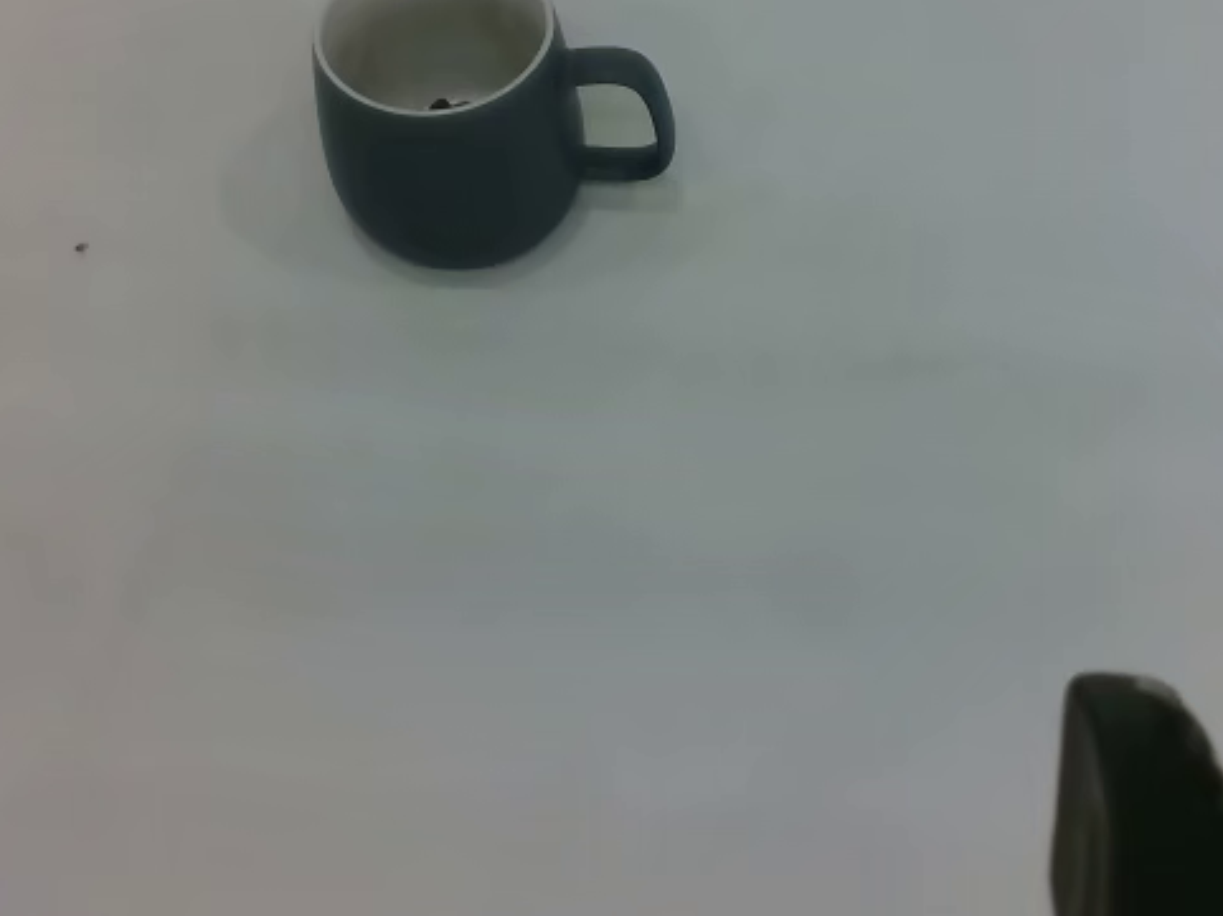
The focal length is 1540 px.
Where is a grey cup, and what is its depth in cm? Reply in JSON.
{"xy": [450, 120], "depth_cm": 48.8}
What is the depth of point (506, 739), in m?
0.468
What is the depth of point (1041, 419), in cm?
52.6
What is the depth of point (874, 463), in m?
0.517
